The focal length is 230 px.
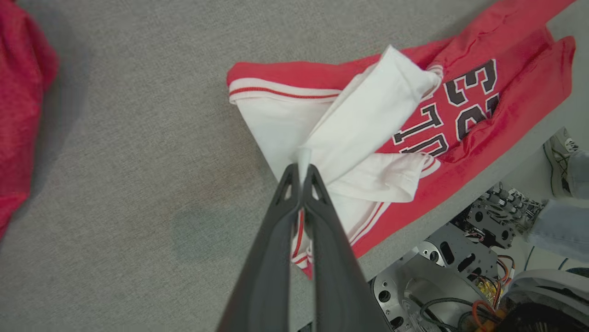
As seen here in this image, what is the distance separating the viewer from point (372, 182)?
21.3cm

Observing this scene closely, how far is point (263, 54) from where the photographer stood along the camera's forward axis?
20.4 cm

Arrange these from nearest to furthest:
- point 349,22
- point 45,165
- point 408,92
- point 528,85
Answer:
1. point 408,92
2. point 45,165
3. point 349,22
4. point 528,85

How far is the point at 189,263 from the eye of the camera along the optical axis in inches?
7.76

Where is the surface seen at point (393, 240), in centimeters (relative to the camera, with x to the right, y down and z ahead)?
(11.7, 9.5, 26.1)

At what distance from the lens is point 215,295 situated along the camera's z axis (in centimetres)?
20.6

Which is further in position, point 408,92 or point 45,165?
point 45,165

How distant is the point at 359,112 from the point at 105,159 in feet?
0.65

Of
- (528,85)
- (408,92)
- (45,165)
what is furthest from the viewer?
(528,85)

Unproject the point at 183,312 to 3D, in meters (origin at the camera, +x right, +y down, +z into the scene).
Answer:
(-0.100, 0.141, 0.200)

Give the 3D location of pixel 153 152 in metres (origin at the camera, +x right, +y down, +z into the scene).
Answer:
(-0.117, -0.005, 0.185)

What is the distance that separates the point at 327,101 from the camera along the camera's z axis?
0.18 metres

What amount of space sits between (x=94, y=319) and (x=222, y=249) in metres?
0.12

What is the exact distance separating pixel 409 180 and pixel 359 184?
4.5cm

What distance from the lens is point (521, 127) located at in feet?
0.85

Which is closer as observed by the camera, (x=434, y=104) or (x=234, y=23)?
(x=234, y=23)

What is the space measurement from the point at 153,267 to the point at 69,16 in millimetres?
219

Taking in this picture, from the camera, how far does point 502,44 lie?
0.21 meters

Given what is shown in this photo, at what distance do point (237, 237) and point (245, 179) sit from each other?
54mm

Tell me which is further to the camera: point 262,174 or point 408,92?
point 262,174

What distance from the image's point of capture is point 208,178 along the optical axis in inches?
7.73

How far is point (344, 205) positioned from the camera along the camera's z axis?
0.21m

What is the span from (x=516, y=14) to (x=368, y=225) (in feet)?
0.82
